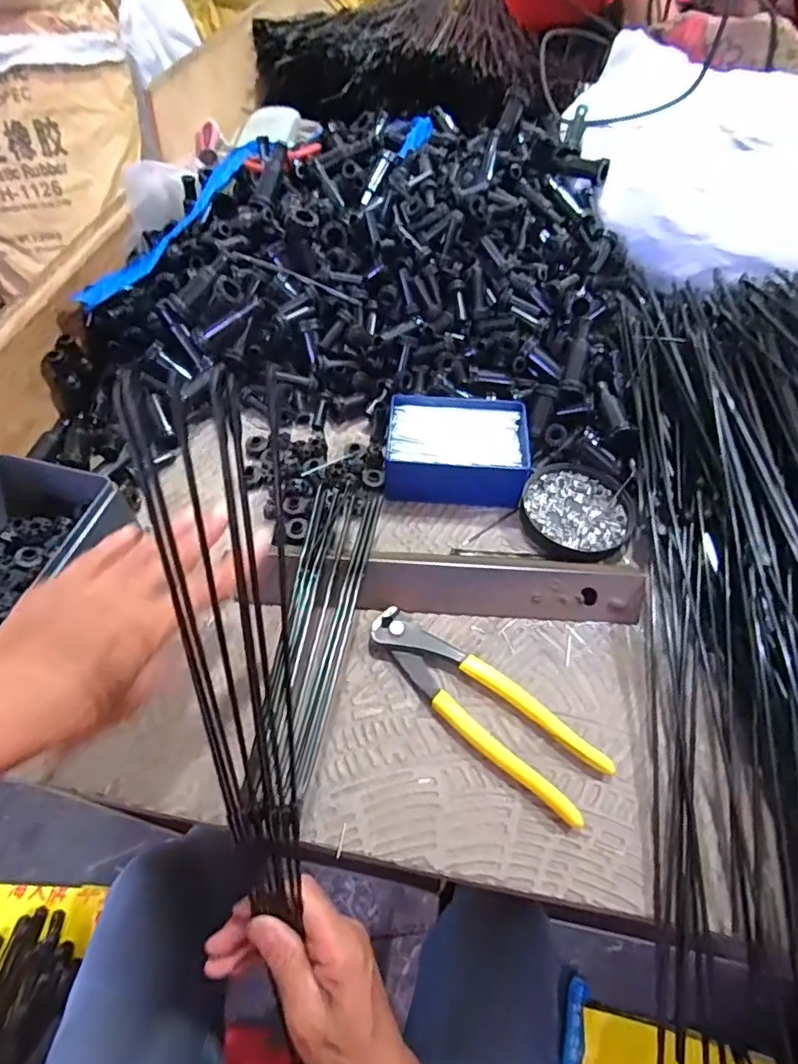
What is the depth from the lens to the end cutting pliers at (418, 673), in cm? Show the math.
Edge pixels: (369, 642), (583, 818)
Real span parallel to the image plane ≈ 17.5 cm
Span in pixels = √((583 − 369)² + (818 − 642)²) = 277 px
Focal length ≈ 560 px
Depth = focal length × real span ÷ span in pixels = 560 × 17.5 ÷ 277 = 35.4 cm
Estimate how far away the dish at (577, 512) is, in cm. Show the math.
Edge pixels: (519, 511), (635, 511)
Real span parallel to the image plane ≈ 9.2 cm
Span in pixels = 635 − 519 = 116 px
Depth = focal length × real span ÷ span in pixels = 560 × 9.2 ÷ 116 = 44.4 cm
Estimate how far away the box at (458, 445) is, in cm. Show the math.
Edge pixels: (384, 451), (530, 451)
Real span parallel to the image plane ≈ 11.9 cm
Span in pixels = 530 − 384 = 146 px
Depth = focal length × real span ÷ span in pixels = 560 × 11.9 ÷ 146 = 45.6 cm
